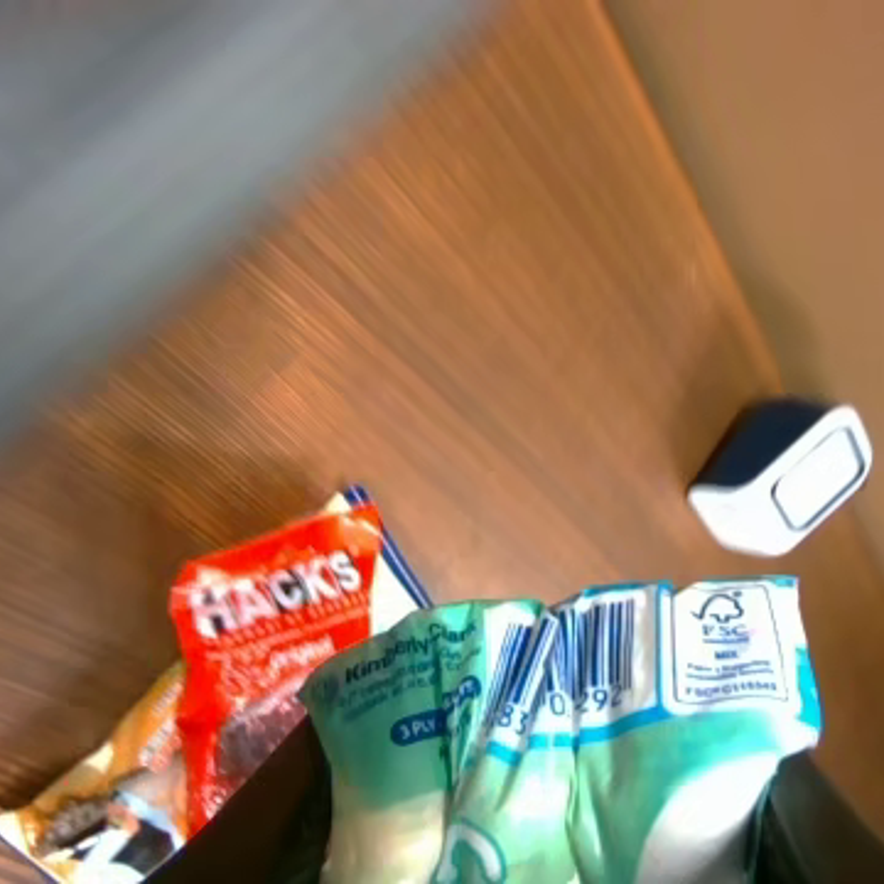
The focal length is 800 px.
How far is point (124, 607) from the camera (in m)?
0.368
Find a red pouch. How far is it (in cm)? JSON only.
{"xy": [271, 600], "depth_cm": 35.8}
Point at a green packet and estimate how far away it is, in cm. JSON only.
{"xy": [558, 740], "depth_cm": 7.4}
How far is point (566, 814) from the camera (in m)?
0.073
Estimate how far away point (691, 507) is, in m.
0.628
